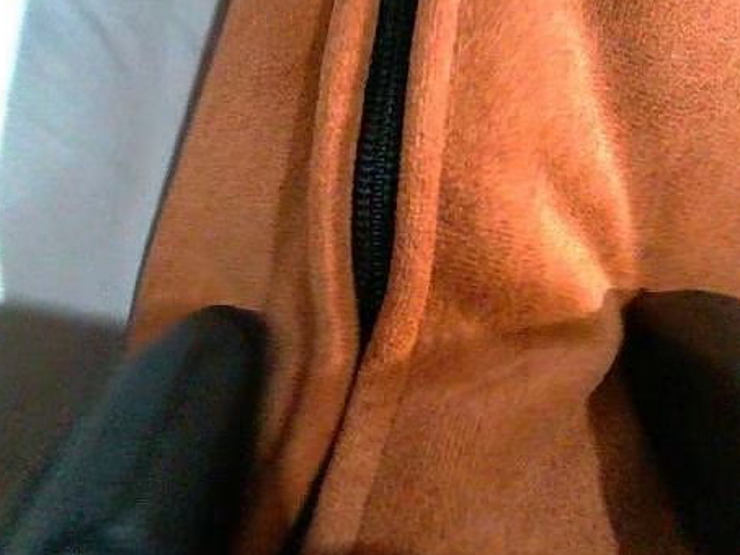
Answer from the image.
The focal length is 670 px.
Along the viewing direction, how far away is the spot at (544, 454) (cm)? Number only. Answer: 8.4
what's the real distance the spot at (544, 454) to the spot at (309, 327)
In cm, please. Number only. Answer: 3.5
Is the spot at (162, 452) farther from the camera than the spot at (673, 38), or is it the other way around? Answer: spot at (673, 38)
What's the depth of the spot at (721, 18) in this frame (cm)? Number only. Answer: 9.1
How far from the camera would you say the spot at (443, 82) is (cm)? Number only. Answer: 8.0
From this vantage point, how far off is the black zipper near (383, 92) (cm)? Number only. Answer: 8.2
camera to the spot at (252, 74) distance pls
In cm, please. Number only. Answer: 9.8
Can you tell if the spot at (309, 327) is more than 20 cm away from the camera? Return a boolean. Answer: false
